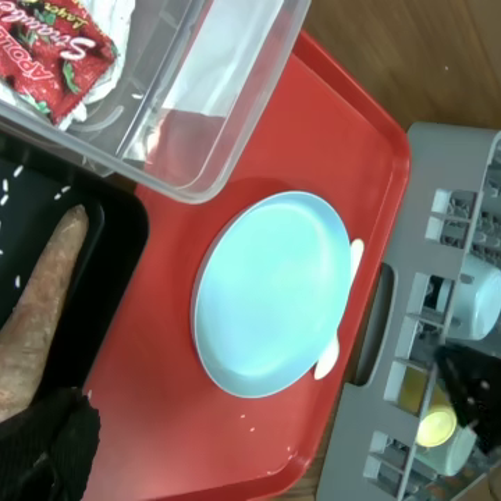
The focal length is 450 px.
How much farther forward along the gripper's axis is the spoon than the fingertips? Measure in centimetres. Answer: 31.7 cm
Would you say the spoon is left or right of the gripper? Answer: Right
